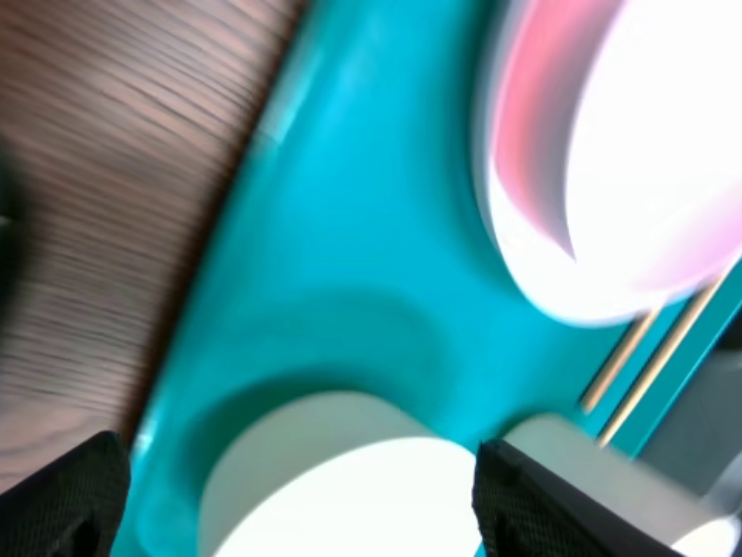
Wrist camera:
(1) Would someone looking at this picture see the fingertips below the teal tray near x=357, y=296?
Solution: Yes.
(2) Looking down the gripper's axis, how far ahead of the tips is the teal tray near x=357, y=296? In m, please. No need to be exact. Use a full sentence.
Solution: Looking down the gripper's axis, the fingertips are behind the teal tray by 0.10m.
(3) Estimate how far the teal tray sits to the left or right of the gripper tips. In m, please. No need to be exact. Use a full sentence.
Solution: Laterally, the teal tray lies away from the gripper tips by 0.02m to the right.
